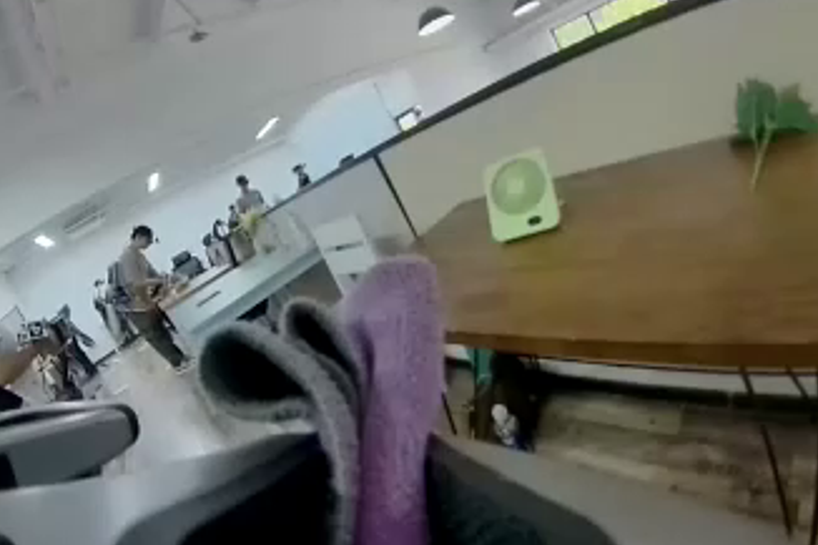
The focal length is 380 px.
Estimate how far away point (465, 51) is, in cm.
560.1
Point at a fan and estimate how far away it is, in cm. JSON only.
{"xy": [518, 187], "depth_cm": 69.1}
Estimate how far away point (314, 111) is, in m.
5.158
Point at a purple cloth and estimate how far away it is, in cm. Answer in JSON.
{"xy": [390, 312], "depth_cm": 11.1}
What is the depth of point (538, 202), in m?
0.660
